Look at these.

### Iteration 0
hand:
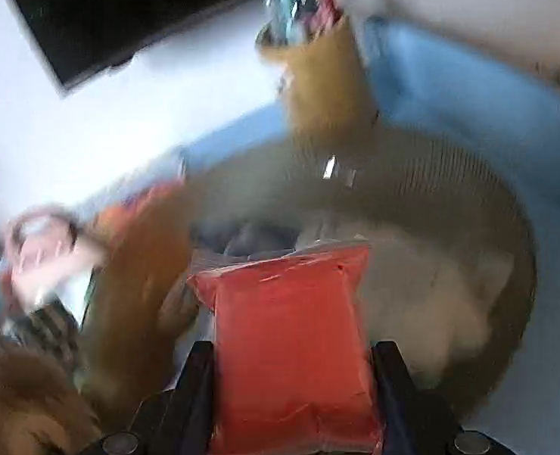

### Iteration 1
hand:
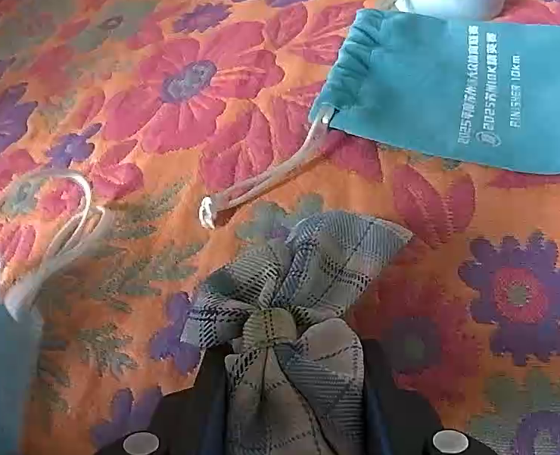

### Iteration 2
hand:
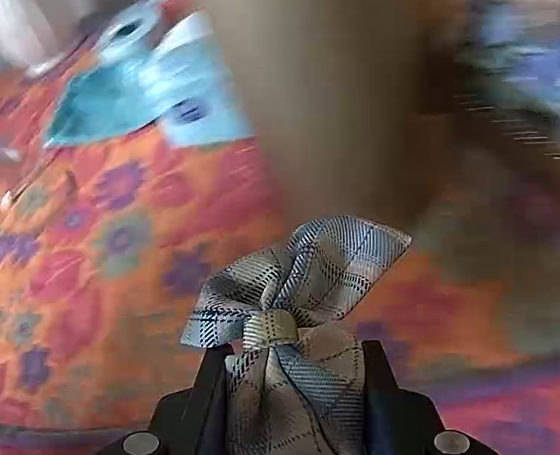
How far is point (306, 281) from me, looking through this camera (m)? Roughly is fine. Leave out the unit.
0.13
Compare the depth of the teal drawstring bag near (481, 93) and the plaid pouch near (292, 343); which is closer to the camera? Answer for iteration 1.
plaid pouch
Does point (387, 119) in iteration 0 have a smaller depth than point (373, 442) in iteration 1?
Nope.
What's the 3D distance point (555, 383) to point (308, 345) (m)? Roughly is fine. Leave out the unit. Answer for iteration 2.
0.12
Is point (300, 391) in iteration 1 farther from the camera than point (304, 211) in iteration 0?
Nope.
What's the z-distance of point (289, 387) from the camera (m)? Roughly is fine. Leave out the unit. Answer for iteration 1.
0.10
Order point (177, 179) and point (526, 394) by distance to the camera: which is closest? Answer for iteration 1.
point (526, 394)
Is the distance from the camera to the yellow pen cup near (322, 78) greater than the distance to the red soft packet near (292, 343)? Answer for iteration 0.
Yep.
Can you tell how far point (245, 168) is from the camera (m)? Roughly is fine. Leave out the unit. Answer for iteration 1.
0.19
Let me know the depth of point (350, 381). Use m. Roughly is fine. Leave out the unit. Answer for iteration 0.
0.10
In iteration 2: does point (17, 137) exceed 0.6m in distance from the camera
Nope.
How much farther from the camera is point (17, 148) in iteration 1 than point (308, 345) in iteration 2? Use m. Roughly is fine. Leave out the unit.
0.13
